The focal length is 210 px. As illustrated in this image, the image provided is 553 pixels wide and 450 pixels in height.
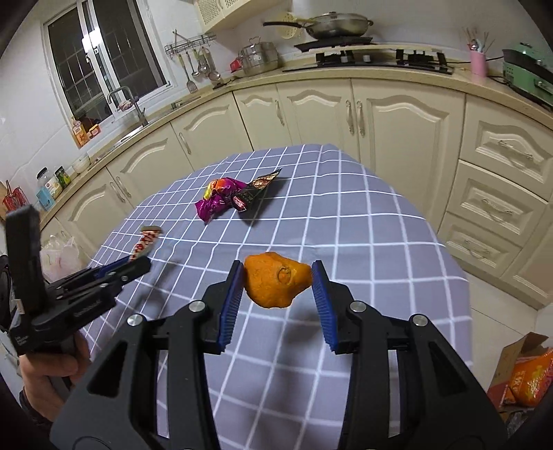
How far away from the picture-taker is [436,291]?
128mm

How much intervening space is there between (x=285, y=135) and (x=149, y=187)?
0.814 m

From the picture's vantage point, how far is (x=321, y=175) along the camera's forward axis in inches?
11.13

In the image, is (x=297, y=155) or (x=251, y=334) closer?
(x=251, y=334)

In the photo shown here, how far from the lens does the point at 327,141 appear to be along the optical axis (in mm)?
907

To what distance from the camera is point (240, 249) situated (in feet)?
0.740

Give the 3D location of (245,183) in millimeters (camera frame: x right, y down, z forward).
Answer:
(-50, -47, 326)

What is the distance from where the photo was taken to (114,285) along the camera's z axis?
131mm

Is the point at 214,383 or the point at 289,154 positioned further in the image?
the point at 289,154

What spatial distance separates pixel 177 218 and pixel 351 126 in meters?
0.724

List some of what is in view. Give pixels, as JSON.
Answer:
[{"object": "orange bag", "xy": [529, 374]}, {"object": "white plastic bag", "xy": [58, 256]}]

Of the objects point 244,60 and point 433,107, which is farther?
point 244,60

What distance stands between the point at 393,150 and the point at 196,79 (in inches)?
63.91

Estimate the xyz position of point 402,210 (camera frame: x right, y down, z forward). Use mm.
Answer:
(133, -4, 201)

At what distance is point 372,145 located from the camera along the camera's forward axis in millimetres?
743

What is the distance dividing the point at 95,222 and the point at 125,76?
3.915 feet

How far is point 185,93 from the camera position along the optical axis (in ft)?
4.774

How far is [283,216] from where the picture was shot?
0.246 metres
